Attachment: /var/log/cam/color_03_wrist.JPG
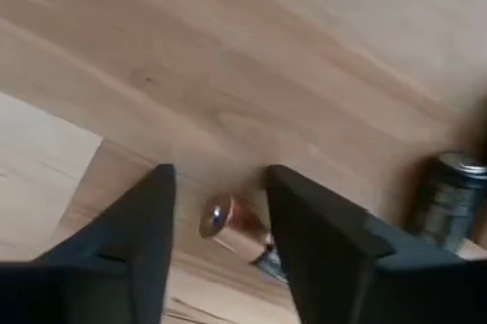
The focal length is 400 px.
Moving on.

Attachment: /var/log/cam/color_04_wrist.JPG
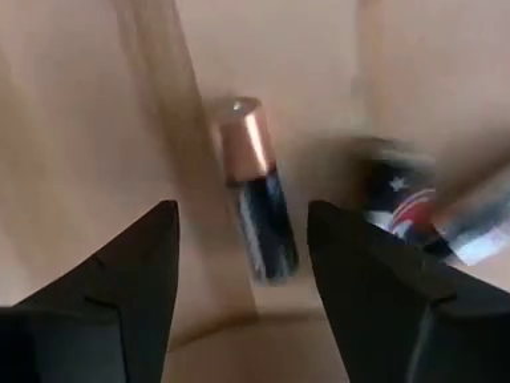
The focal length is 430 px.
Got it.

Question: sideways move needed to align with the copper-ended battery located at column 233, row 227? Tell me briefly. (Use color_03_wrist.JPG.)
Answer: Roughly 0.1 inches right.

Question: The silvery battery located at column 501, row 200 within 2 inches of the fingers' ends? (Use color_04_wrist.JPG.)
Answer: no

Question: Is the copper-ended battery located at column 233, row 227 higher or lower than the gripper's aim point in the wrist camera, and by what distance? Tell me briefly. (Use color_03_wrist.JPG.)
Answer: Approximately 0.5 inches down.

